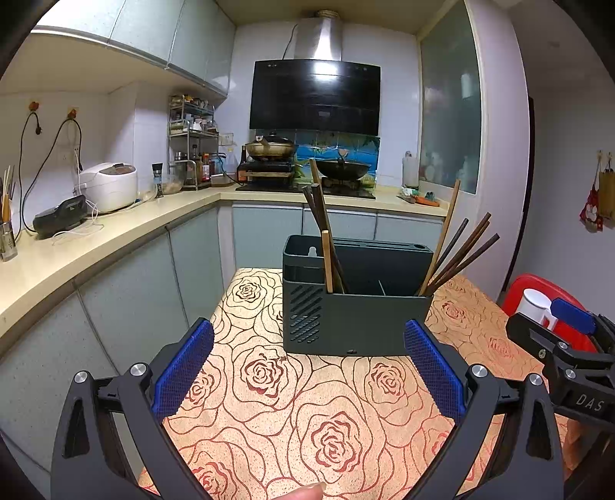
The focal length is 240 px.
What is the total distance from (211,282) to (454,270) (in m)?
1.112

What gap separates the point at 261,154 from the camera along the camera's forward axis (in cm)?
121.5

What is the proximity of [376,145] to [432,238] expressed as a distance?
774 millimetres

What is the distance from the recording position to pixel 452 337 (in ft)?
1.189

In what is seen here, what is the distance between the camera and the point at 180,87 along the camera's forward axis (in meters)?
0.962

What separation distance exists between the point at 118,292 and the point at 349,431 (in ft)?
2.086

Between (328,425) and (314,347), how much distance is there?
124 mm

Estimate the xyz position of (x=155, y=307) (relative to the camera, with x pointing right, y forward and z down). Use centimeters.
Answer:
(-51.4, 67.2, 17.8)

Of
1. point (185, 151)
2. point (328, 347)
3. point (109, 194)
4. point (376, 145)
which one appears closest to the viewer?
point (328, 347)

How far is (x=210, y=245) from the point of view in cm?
110.7

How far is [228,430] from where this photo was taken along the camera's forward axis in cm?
20.4

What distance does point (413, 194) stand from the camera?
1419mm

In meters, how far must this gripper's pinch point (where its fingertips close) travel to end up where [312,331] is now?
0.201

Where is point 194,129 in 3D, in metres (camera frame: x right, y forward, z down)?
(-0.667, 1.145, -0.747)

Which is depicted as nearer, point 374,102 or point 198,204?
point 198,204

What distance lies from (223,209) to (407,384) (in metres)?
1.127

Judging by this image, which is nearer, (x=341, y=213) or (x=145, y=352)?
(x=145, y=352)

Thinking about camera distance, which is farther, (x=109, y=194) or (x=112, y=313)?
(x=109, y=194)

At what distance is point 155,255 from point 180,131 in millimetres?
846

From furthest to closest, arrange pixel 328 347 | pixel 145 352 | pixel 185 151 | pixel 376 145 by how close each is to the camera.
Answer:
pixel 376 145, pixel 185 151, pixel 145 352, pixel 328 347

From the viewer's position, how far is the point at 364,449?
0.625 ft

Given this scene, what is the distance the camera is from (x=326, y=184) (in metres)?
1.366

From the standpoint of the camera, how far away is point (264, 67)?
1193mm

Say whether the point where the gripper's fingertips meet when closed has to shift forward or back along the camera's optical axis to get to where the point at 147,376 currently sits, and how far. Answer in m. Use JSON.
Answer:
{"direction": "back", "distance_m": 0.072}

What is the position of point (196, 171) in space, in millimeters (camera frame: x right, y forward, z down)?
(-634, 1202, -483)

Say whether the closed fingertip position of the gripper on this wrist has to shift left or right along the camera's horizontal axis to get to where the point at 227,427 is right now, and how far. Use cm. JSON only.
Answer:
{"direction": "left", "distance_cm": 9.1}

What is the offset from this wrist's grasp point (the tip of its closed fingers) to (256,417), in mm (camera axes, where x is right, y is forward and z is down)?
(-60, 98, 157)
